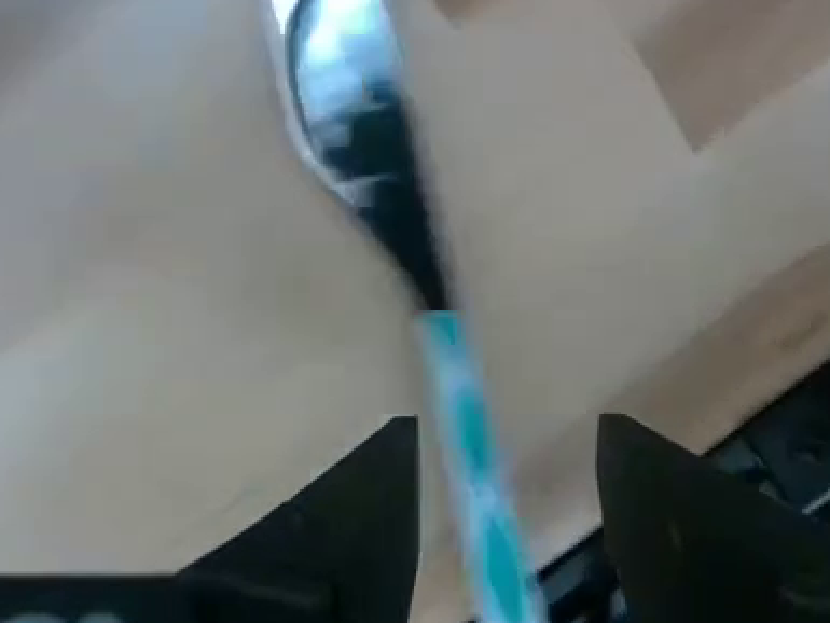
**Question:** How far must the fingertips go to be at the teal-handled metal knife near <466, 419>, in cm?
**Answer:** 1.8 cm

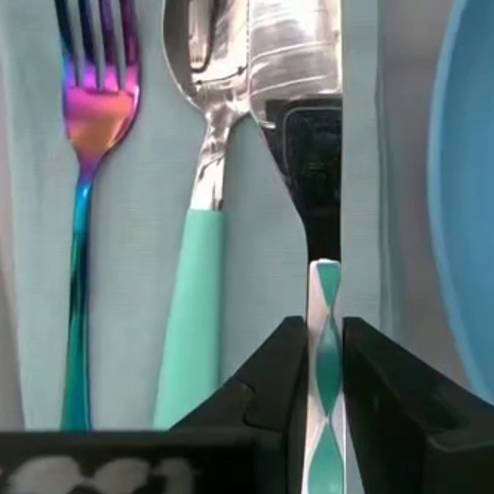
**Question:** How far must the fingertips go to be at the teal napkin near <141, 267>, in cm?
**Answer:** 7.3 cm

